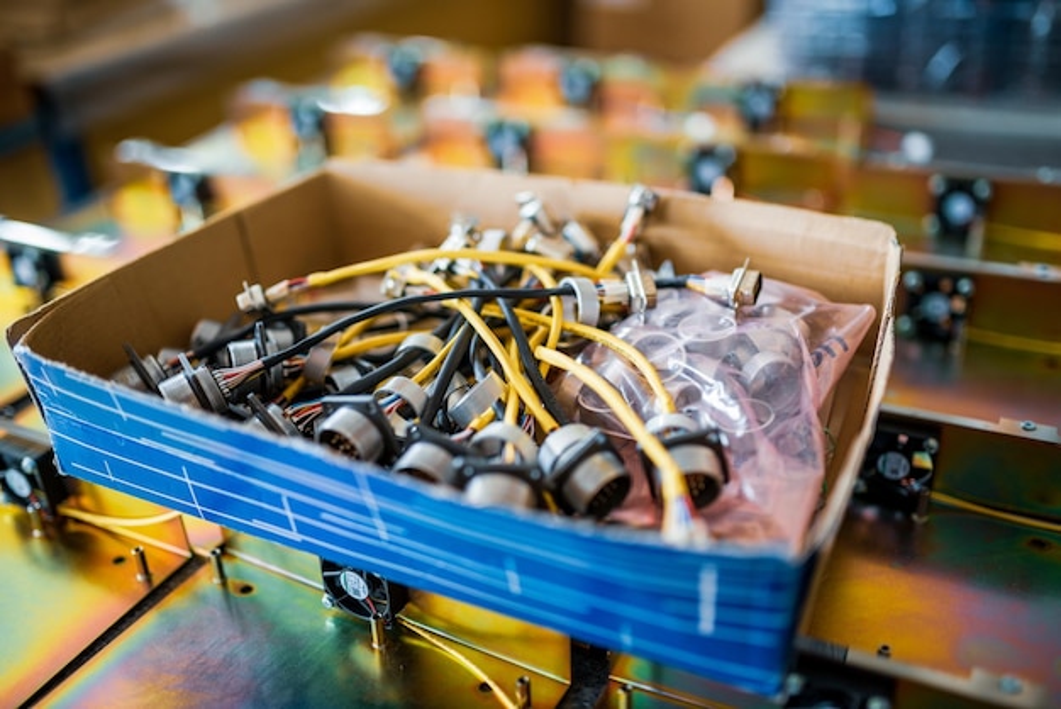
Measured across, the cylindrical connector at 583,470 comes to 2.9 cm.
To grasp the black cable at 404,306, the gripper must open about 0.5 cm.
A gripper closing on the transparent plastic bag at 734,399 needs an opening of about 11.6 cm.
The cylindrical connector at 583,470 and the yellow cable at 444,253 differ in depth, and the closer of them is the cylindrical connector.
